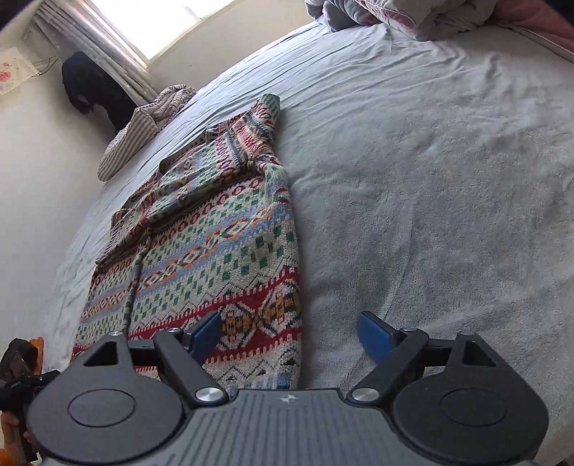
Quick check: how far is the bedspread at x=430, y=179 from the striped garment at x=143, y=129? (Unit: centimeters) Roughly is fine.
approx 128 cm
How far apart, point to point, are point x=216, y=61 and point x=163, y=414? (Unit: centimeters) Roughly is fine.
Close to 262 cm.
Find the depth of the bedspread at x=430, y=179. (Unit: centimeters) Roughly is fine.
Around 17 cm.
